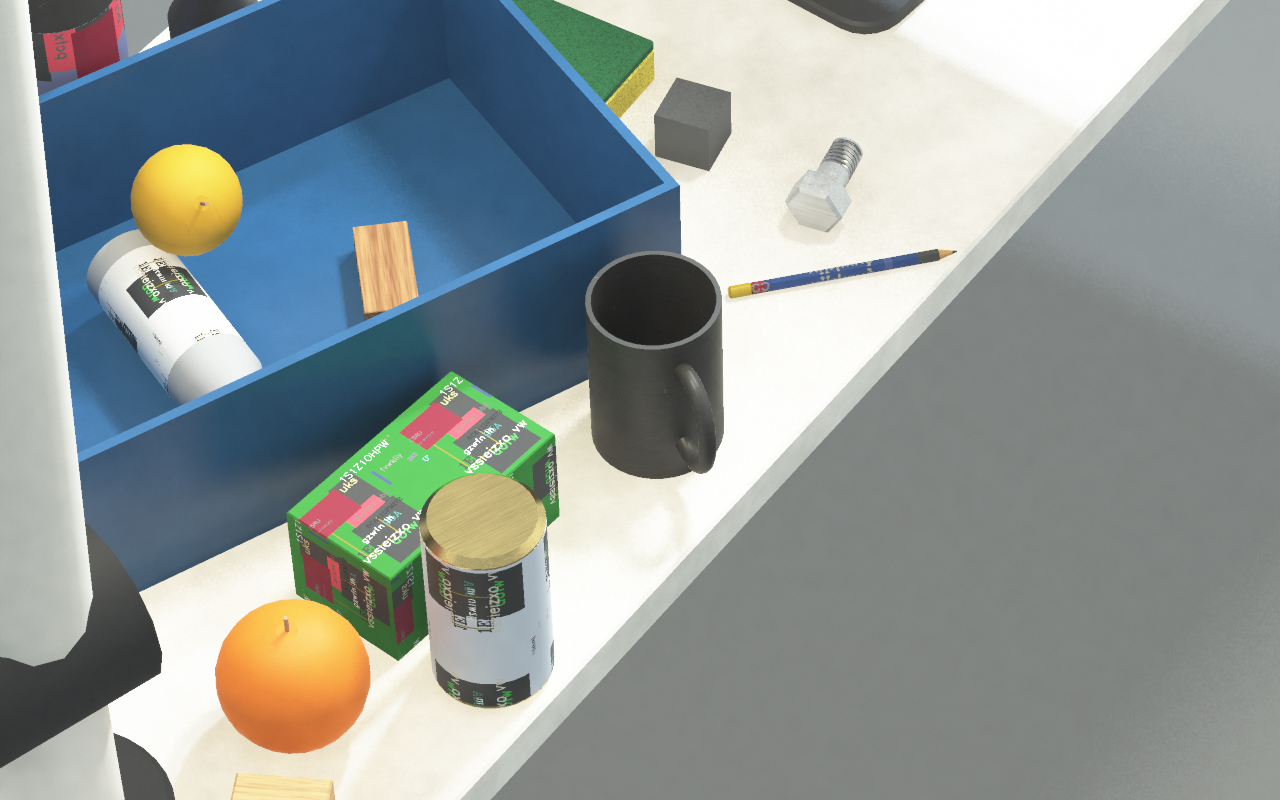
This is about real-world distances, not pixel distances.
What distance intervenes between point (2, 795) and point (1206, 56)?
6.166ft

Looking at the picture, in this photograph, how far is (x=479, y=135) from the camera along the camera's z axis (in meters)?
2.781

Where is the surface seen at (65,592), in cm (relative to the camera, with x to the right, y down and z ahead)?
(-27.4, 9.2, 223.4)

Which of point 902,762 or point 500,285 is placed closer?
point 500,285

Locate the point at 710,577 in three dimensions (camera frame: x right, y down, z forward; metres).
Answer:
(0.054, 0.136, 3.597)

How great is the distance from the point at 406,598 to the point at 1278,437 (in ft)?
4.429

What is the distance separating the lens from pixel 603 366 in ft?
8.361

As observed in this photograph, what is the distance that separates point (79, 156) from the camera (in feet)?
8.806

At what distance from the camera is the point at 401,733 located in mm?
2480

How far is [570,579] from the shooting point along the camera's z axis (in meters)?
2.550

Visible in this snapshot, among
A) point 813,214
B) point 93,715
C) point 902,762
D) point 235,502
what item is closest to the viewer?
point 93,715

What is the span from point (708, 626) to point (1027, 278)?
44.7 cm

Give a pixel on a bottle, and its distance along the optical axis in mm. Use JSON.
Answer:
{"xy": [168, 318], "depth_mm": 2616}

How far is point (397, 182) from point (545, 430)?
28.2cm

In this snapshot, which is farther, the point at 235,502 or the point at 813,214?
the point at 813,214

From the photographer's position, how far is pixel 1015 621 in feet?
11.680

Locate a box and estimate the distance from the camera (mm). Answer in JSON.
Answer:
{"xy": [387, 496], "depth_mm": 2502}

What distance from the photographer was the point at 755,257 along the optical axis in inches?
106.74

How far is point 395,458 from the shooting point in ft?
8.269
